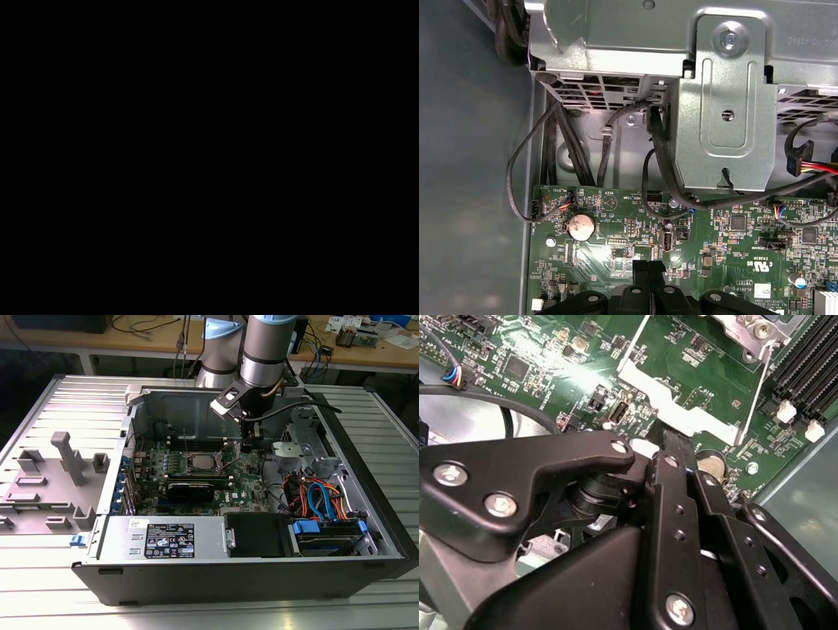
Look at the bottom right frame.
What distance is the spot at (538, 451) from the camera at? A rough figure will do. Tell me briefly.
About 4 inches from the camera.
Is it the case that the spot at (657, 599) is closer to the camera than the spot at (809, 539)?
yes
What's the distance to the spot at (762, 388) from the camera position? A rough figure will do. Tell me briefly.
I'd estimate 7 inches.
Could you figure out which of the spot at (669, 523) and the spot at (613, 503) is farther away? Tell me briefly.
I think the spot at (613, 503).
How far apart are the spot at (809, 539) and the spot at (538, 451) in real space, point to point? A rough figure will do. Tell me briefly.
~8 inches
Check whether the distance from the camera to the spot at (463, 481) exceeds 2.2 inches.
yes
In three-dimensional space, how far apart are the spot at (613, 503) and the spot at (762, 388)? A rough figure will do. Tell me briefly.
approx 5 inches
